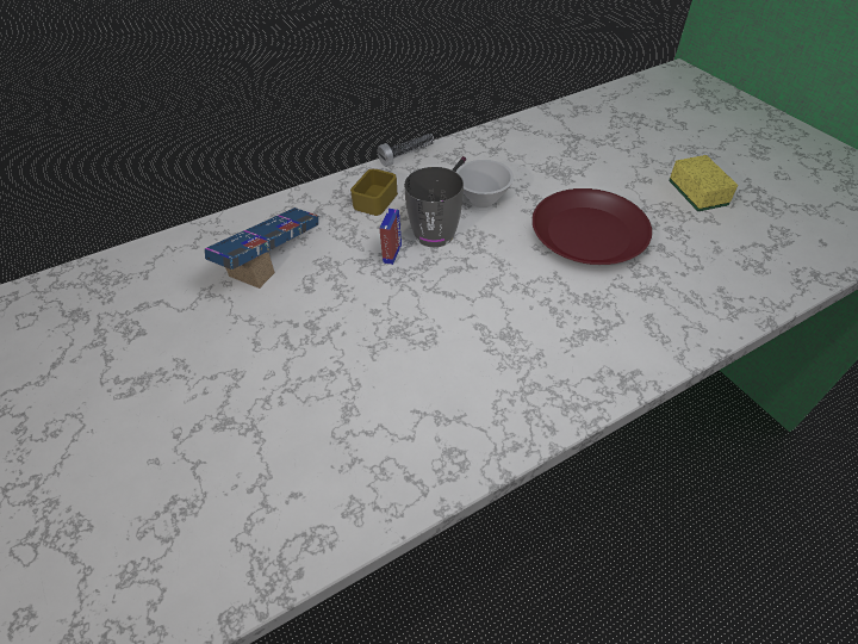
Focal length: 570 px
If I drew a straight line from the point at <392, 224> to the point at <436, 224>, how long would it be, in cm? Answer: 6.5 centimeters
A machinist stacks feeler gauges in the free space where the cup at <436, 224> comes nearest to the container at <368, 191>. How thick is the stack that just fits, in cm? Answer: 6.1 centimeters
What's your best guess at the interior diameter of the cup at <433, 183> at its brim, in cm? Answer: 8.3 centimeters
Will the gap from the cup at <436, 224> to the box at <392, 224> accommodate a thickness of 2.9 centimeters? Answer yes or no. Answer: No
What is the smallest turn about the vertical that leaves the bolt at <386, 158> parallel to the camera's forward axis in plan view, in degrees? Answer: 59 deg
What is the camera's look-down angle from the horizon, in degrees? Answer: 49 deg
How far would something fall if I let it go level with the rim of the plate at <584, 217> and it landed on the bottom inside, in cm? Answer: 1.7 centimeters
